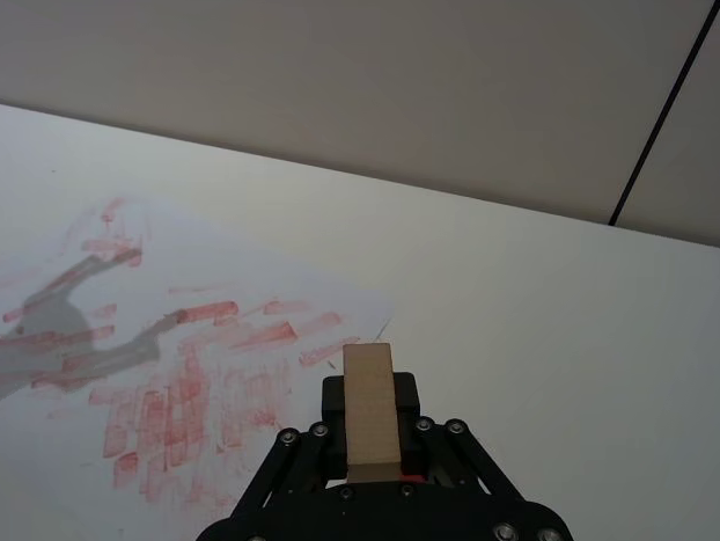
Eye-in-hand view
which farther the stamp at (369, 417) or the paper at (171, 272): the paper
